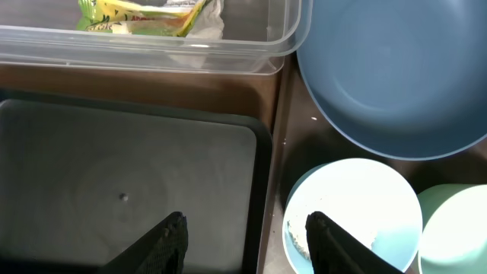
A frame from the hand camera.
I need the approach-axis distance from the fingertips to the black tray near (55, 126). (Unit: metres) ~0.143 m
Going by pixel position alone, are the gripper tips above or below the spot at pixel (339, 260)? above
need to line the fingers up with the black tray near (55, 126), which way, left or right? left
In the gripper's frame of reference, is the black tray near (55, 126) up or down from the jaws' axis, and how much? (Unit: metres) down 0.022 m
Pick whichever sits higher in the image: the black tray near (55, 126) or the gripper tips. the black tray near (55, 126)
